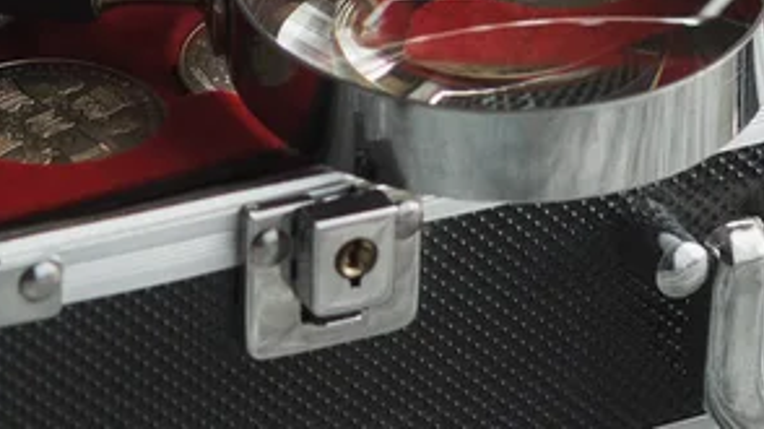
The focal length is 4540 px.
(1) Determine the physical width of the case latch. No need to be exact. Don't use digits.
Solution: one inch
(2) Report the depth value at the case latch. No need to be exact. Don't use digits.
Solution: twenty-six inches
